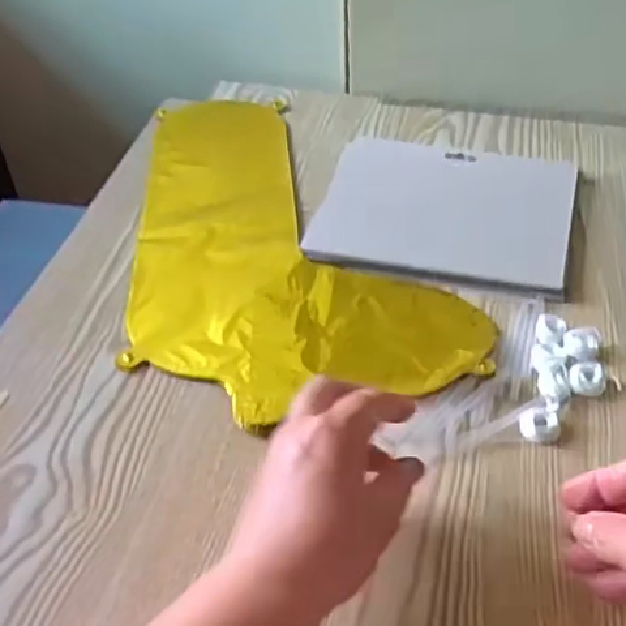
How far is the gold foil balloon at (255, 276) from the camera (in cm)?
61.4
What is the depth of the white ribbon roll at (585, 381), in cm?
48.3
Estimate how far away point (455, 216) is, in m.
0.608
